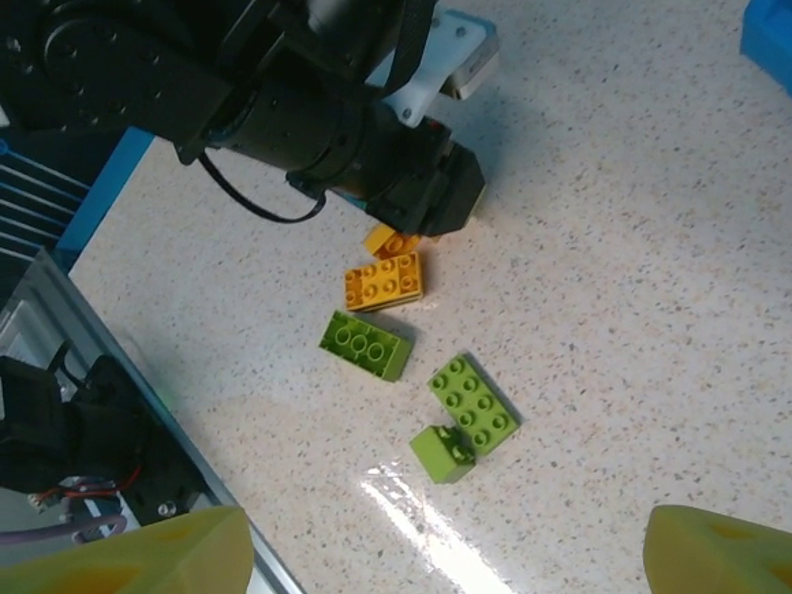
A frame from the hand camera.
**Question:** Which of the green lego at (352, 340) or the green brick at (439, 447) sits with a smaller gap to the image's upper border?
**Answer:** The green lego.

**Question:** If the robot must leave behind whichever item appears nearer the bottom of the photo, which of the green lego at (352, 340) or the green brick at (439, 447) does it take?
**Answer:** The green lego.

